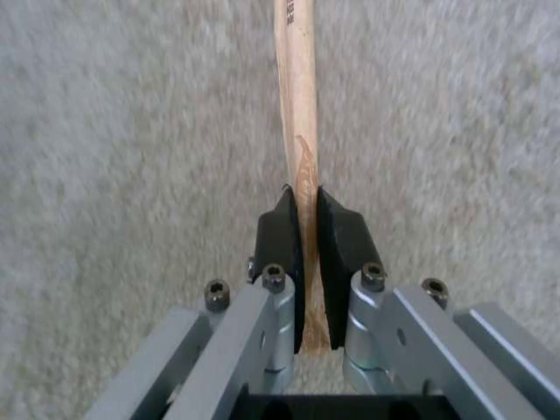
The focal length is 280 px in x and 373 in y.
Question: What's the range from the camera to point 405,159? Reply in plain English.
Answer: 5.7 in or so.

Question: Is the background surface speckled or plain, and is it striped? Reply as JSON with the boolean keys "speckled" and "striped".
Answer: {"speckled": true, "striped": false}

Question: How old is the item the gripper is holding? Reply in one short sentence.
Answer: Its age can't be told from the photo.

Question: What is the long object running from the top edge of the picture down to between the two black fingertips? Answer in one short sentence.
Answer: It is a light brown wooden stick.

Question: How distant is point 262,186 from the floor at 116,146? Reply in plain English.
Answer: Approximately 3.1 in.

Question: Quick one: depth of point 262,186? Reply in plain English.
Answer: About 5.6 in from the camera.

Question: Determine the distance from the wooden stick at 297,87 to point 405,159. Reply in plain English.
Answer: 2.4 in

